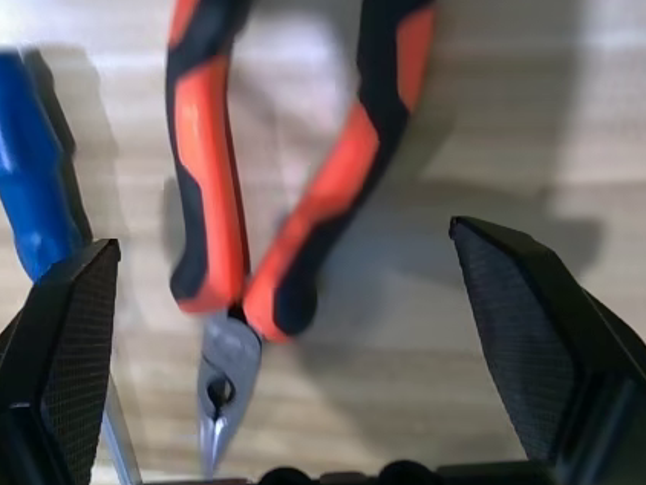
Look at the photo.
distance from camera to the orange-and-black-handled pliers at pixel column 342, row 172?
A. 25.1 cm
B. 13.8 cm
B.
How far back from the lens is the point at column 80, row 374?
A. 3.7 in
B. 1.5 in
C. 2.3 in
A.
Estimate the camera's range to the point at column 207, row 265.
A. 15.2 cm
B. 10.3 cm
A.
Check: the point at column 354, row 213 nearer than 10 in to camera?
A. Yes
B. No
A.
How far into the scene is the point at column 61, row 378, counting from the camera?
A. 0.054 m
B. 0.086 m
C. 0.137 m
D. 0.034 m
B.
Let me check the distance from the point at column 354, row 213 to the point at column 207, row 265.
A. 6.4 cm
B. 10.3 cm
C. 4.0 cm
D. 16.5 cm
C.
